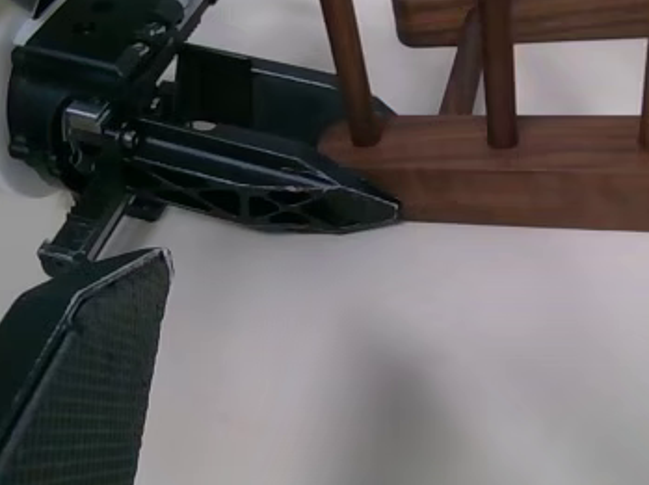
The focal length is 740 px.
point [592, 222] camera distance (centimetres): 18
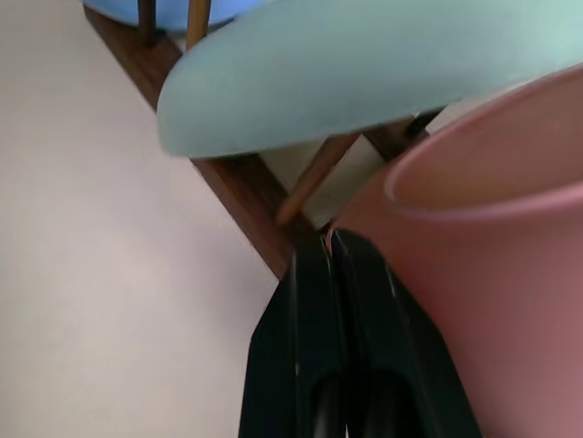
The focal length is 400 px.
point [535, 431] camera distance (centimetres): 7
